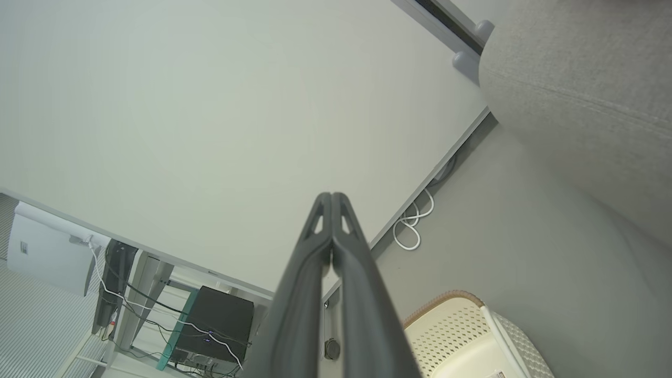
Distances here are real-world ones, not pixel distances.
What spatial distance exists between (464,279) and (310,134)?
0.525m

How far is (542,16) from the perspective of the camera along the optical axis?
0.252m

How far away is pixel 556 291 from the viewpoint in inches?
16.90

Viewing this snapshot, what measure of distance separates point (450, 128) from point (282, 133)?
0.457 m

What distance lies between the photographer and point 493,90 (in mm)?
333

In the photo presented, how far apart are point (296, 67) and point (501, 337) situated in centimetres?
63.4

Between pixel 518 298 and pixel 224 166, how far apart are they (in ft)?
2.462

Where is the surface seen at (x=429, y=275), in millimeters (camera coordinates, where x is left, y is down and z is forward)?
(-265, 243, 700)

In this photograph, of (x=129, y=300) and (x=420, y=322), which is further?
(x=129, y=300)

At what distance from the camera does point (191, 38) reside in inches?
21.90

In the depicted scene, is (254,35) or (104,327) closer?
(254,35)

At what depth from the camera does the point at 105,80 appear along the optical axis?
1.917 ft

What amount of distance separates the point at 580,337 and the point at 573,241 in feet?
0.521

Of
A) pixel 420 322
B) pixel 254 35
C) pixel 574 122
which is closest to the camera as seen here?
pixel 574 122

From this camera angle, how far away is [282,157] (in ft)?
2.330

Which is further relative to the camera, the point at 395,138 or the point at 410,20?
the point at 395,138

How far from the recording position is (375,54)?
0.598 meters

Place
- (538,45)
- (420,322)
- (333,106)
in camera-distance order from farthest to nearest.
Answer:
(333,106), (420,322), (538,45)

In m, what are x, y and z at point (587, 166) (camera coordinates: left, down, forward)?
(-0.241, -0.020, 0.231)

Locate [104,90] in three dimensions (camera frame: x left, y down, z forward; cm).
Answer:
(54.8, -23.4, 59.6)

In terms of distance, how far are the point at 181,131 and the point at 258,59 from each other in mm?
275

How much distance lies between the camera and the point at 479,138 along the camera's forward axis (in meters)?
0.752

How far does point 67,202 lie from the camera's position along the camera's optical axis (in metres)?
0.737
